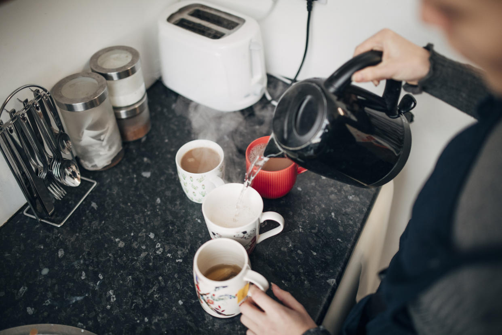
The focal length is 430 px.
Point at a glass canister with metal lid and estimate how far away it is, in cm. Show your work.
Location: (89, 120)
Endpoints: (73, 75), (106, 168)
Span in the image = √((106 - 73)² + (168 - 75)²) = 99 px
Physical span ≈ 16.8 cm
Distance = focal length · physical span / span in the image = 430 · 16.8 / 99 = 73.0 cm
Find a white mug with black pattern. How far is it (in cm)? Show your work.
Location: (244, 216)
Endpoints: (204, 200), (278, 232)
Span in the image = √((278 - 204)² + (232 - 200)²) = 81 px
Physical span ≈ 12.8 cm
Distance = focal length · physical span / span in the image = 430 · 12.8 / 81 = 68.0 cm
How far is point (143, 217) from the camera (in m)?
0.745
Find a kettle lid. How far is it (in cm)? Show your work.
Location: (300, 114)
Endpoints: (285, 147), (315, 79)
Span in the image = √((315 - 285)² + (147 - 79)²) = 74 px
Physical span ≈ 9.5 cm
Distance = focal length · physical span / span in the image = 430 · 9.5 / 74 = 55.2 cm
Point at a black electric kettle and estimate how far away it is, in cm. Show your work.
Location: (344, 127)
Endpoints: (273, 121), (410, 132)
Span in the image = √((410 - 273)² + (132 - 121)²) = 137 px
Physical span ≈ 18.0 cm
Distance = focal length · physical span / span in the image = 430 · 18.0 / 137 = 56.5 cm
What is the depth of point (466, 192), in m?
0.444
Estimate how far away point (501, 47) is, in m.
0.356
